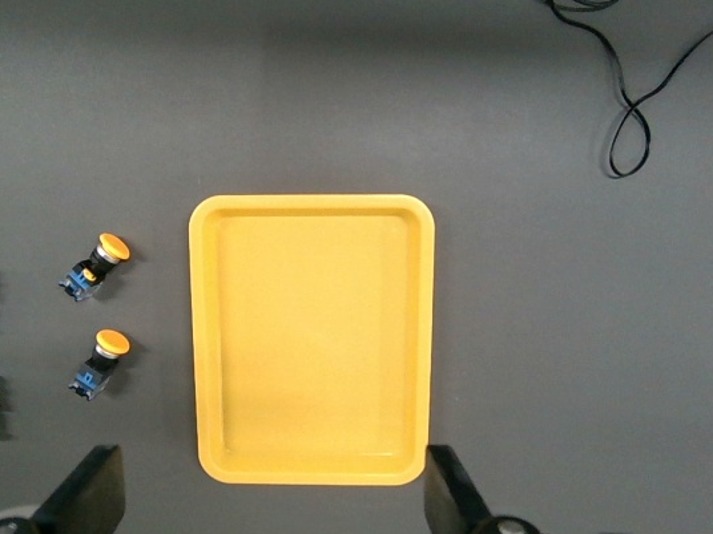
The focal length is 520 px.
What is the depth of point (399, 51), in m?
0.557
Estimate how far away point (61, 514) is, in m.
0.115
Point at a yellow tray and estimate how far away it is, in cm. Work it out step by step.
Position in the image: (313, 286)
Opposite edges: (311, 195), (311, 482)
Span in pixels = 482 - 195 = 287 px
Actual span ≈ 33.3 cm
Distance = focal length × actual span / span in pixels = 520 × 33.3 / 287 = 60.3 cm
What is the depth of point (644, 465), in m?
0.615
